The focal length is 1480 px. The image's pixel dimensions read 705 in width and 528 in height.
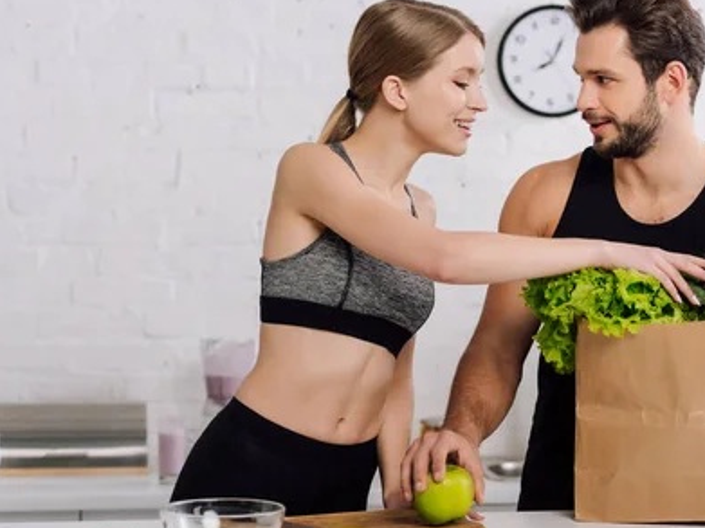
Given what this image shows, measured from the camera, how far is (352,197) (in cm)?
226

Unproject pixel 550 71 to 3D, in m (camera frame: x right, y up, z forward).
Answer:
(0.52, 0.51, 3.88)

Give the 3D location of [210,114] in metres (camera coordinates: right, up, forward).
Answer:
(-0.36, 0.38, 3.78)

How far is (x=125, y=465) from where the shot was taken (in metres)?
3.44

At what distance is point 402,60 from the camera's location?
93.8 inches

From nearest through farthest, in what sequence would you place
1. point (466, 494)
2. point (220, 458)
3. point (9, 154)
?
1. point (466, 494)
2. point (220, 458)
3. point (9, 154)

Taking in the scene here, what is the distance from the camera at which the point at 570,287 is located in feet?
6.75

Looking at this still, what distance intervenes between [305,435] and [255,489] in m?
0.12

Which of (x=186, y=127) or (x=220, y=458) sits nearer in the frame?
(x=220, y=458)

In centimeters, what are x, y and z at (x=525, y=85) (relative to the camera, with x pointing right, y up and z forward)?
(45, 47, 388)

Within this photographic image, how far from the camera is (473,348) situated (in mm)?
2491

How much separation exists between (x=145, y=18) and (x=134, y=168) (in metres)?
0.38

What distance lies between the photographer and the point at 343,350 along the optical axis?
2.35 meters

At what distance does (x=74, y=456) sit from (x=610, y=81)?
1.63m

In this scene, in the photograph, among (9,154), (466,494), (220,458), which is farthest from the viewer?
(9,154)

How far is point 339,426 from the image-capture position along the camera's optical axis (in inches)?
94.3

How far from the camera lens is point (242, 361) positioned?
3565 millimetres

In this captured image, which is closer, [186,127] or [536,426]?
[536,426]

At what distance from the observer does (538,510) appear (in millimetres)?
2372

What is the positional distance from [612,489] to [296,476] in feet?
1.78

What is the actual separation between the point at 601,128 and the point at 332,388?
620 millimetres

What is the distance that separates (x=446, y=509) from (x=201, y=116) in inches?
77.9

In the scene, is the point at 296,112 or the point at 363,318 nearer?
the point at 363,318
